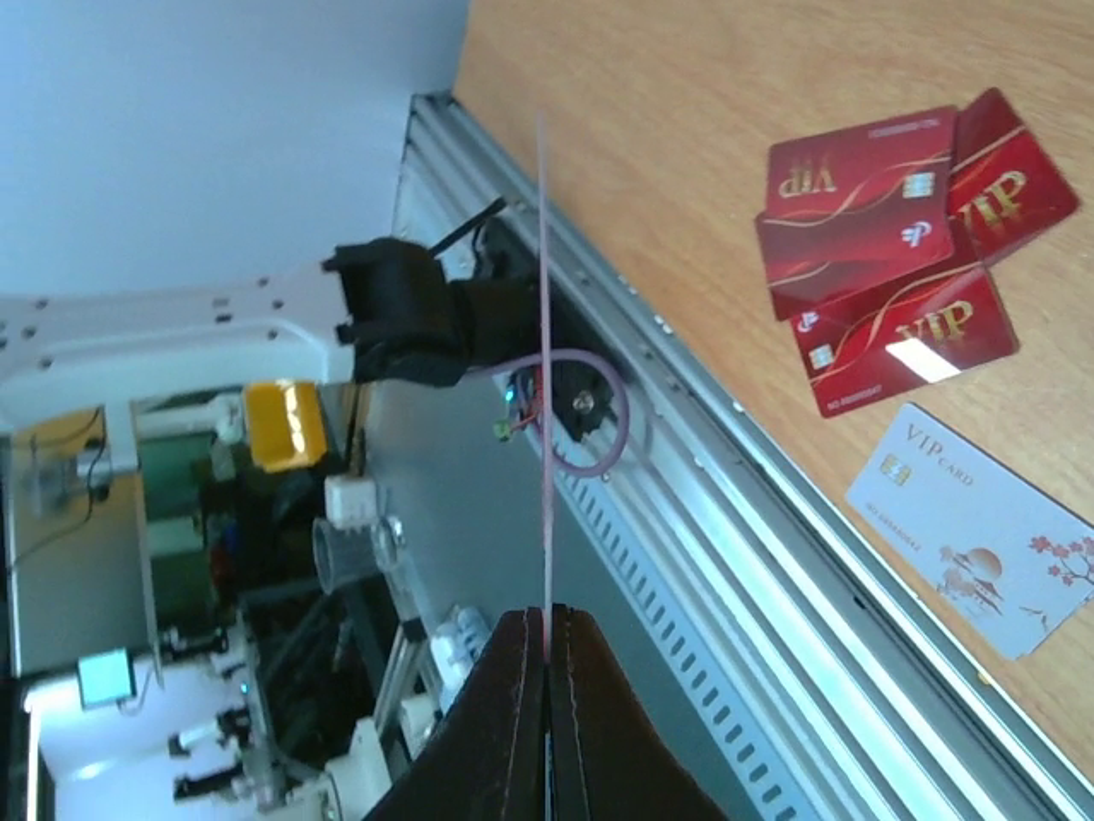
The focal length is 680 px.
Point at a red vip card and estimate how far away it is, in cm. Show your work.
Pixel: (1009, 192)
Opposite edges: (958, 126), (1035, 235)
Size in the image = sqrt((1035 - 958)^2 + (235 - 126)^2) = 133 px
Physical size: about 4.8 cm
Depth = focal length * physical size / size in the image = 680 * 4.8 / 133 = 24.5 cm
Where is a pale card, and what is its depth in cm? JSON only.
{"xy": [982, 534], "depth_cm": 24.7}
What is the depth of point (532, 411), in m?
0.477
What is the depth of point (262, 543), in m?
3.872
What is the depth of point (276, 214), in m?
0.685
